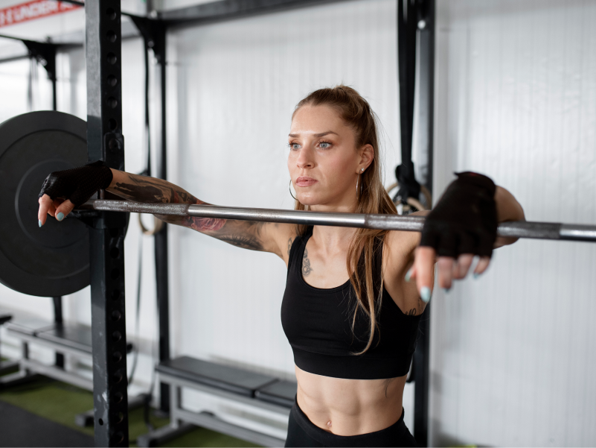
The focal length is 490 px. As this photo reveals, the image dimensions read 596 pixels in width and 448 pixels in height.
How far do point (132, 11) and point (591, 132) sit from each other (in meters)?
2.69

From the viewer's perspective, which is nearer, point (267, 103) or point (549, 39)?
point (549, 39)

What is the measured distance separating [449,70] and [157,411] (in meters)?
2.79

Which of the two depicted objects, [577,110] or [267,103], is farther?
[267,103]

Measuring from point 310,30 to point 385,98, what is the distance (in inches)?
23.6

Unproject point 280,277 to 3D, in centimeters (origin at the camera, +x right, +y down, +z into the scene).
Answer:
(-10, 31, 286)

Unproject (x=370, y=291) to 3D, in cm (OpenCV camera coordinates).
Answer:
(18, 17, 122)

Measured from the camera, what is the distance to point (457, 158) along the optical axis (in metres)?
2.30

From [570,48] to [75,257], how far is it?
2.04 m

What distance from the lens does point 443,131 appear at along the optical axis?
232cm

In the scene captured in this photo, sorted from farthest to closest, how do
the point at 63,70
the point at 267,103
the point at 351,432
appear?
the point at 63,70
the point at 267,103
the point at 351,432

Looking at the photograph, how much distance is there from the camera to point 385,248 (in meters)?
1.26

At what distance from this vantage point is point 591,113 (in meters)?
2.00

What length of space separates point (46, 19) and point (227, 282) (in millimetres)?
2435

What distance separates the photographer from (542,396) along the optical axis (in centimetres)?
218

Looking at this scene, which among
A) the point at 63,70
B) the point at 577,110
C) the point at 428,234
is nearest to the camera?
the point at 428,234

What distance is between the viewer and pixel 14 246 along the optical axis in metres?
1.37

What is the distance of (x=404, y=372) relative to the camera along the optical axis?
1295mm

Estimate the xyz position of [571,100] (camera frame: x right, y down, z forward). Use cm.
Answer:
(113, -51, 203)

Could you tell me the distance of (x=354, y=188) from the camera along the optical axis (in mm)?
1388

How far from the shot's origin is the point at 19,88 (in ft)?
13.0

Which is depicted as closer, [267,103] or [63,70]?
[267,103]

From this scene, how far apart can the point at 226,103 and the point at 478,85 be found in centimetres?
148
